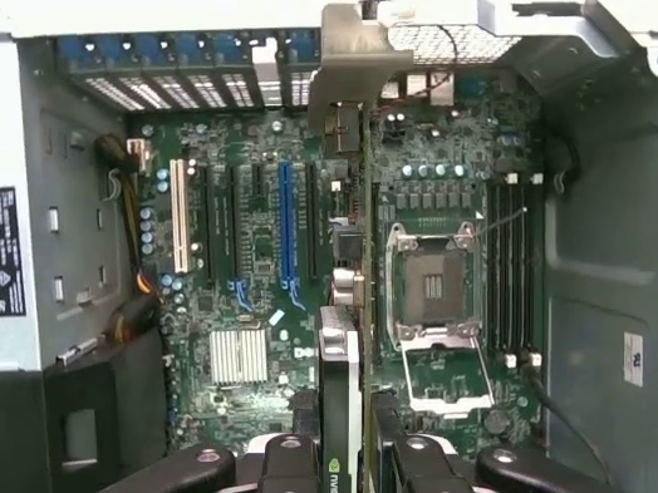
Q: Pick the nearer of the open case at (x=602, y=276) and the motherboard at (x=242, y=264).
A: the open case
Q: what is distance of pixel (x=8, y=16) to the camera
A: 9.1 in
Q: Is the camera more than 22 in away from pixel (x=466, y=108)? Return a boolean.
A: false
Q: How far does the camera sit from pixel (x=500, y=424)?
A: 16.0 in
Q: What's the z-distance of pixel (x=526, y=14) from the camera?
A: 10.6 in
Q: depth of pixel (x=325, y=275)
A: 15.5 in
